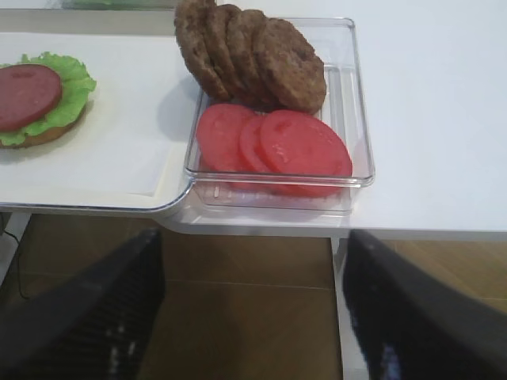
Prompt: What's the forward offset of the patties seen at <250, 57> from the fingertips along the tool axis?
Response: 228 mm.

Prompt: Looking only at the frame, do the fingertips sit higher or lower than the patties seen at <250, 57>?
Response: Lower.

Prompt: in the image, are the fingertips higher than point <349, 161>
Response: No.

